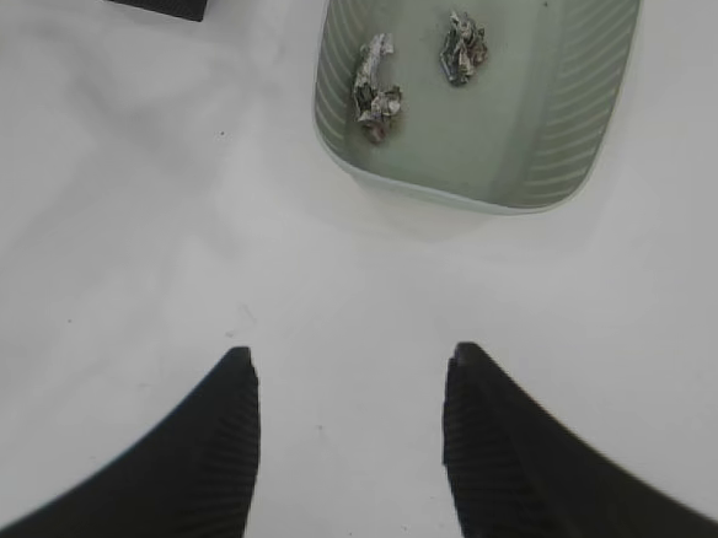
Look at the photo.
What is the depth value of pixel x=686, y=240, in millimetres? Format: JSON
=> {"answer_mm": 393}
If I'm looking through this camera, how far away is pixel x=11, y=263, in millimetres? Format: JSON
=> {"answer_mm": 394}
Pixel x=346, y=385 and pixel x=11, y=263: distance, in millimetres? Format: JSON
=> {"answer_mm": 231}
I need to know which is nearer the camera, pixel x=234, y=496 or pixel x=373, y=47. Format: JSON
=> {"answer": "pixel x=234, y=496"}
